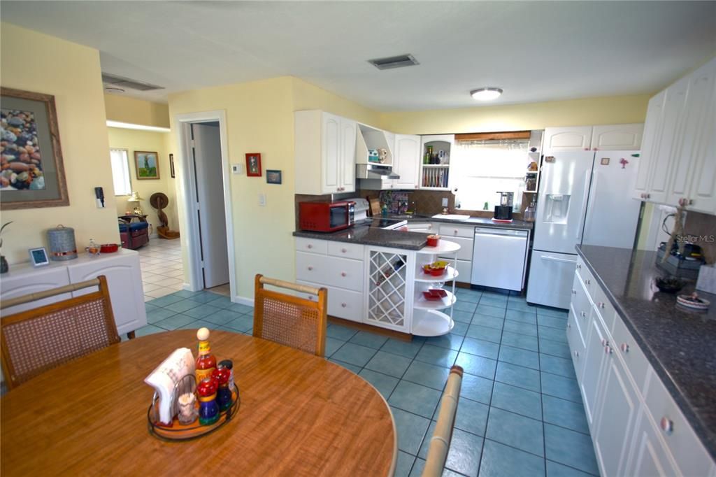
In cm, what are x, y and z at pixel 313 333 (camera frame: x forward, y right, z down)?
(149, -20, 44)

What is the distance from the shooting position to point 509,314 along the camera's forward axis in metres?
3.59

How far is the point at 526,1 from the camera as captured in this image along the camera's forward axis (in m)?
1.71

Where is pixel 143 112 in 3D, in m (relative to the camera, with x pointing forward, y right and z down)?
(4.16, -2.74, -1.60)

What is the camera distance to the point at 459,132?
4.47 meters

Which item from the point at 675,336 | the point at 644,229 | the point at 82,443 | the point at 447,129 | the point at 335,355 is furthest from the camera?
the point at 447,129

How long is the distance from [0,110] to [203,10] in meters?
1.49

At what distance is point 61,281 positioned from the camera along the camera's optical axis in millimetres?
2232

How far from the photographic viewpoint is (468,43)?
224 cm

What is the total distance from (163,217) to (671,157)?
827 centimetres

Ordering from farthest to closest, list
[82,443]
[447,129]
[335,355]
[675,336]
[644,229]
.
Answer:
[447,129] → [644,229] → [335,355] → [675,336] → [82,443]

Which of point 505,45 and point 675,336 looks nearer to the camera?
point 675,336

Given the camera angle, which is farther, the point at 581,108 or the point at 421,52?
the point at 581,108

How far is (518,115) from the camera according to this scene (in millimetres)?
4113

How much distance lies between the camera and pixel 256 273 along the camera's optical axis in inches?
143

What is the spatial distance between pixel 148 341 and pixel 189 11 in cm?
181

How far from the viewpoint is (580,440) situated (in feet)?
6.18

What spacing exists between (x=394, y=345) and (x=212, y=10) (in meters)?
2.75

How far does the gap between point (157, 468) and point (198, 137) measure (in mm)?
3822

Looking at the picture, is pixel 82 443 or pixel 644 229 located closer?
pixel 82 443

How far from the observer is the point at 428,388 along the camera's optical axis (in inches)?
91.4

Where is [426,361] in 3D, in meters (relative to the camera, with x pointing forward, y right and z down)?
(2.67, 0.56, 1.01)

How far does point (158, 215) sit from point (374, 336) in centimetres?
645
